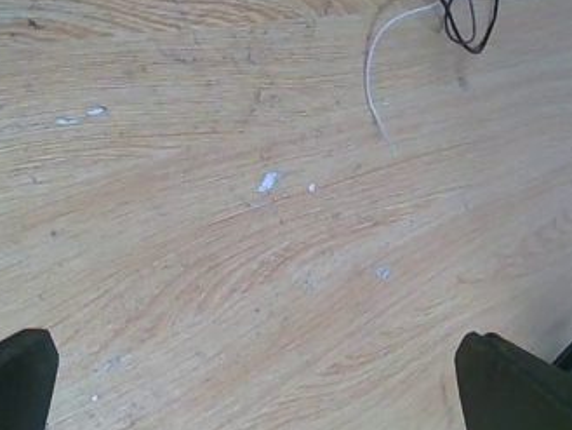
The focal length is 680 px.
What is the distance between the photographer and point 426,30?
481mm

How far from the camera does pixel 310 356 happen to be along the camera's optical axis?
381mm

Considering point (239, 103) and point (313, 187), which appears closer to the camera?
point (239, 103)

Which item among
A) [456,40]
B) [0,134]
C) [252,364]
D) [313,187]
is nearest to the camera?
[0,134]

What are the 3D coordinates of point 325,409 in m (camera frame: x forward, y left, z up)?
(0.388, -0.023, -0.113)

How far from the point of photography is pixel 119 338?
11.36 inches

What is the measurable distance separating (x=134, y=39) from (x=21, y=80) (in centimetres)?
5.9

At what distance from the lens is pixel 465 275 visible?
51.2 cm

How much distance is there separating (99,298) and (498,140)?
381 millimetres

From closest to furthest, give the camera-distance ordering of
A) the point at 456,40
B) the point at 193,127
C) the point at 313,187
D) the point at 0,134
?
the point at 0,134 < the point at 193,127 < the point at 313,187 < the point at 456,40

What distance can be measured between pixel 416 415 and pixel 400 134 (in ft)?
0.618

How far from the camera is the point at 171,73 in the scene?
0.317 metres

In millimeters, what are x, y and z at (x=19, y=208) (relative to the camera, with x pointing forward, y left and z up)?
(258, 103, 3)

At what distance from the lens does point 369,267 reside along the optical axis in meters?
0.424

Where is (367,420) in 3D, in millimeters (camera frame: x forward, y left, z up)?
(417, -51, -128)

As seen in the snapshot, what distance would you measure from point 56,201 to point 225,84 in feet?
0.363

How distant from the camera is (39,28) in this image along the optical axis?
10.57 inches

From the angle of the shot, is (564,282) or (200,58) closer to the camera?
(200,58)

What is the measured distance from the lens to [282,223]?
368 millimetres

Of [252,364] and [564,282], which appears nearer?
[252,364]

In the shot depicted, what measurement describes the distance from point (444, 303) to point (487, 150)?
132mm

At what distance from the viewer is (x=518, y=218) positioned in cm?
58.1

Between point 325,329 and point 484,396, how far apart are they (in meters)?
0.264
